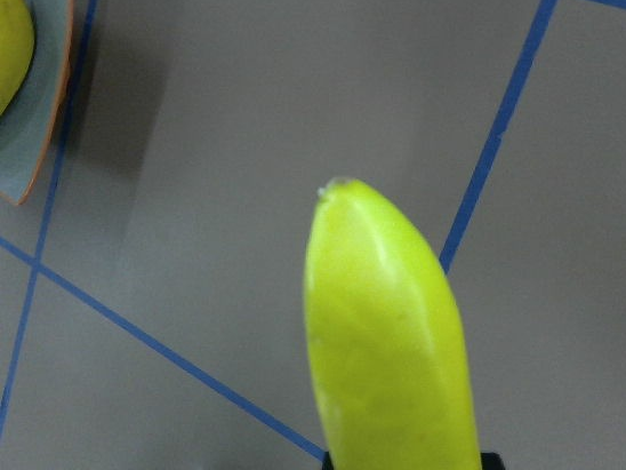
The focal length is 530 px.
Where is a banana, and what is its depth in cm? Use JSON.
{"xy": [386, 352], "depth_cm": 12.6}
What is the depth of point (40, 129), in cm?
46.9
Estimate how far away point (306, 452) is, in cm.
43.8
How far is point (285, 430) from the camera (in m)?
0.45
